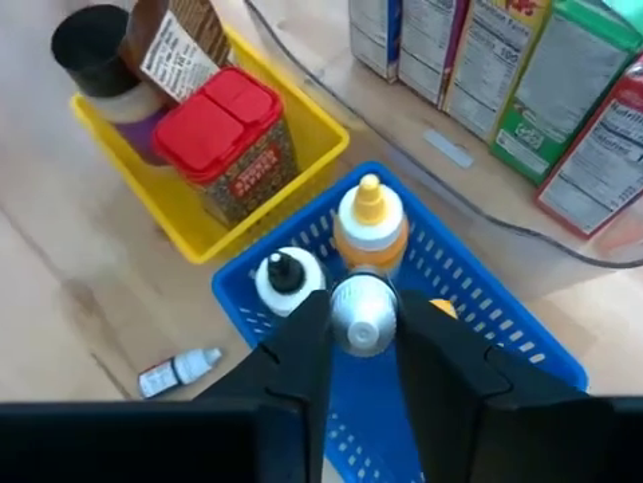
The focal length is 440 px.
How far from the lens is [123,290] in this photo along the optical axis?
0.950 feet

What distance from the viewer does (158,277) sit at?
291 mm

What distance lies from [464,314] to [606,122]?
0.120 meters

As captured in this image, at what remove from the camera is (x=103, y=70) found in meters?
0.216

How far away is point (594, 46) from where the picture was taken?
182 millimetres

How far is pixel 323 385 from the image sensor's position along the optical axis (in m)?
0.083

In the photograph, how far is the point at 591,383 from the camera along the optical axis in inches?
9.46

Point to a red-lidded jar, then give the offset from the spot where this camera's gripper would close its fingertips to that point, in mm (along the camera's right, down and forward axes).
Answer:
(225, 141), offset (-61, -69, 112)

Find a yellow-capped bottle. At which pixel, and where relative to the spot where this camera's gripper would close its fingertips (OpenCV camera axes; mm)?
(370, 230), offset (8, -23, 73)

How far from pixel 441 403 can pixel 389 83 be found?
294 mm

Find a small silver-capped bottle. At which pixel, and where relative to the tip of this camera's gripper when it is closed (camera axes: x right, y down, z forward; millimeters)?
(363, 307), offset (-3, -4, -15)

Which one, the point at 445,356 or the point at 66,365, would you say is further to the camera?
the point at 66,365

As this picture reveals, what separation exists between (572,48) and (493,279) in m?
0.110

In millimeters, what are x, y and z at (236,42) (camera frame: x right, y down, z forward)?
(-55, -130, 284)

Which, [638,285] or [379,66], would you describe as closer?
[638,285]

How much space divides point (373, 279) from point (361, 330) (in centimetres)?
1.5

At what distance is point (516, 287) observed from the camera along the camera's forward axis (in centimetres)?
26.4

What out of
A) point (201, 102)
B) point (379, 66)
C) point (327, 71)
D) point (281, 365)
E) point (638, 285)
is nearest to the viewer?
point (281, 365)

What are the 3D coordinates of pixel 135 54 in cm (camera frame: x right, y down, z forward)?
(-9.1, -9.2, 21.4)

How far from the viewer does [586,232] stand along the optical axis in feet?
0.846
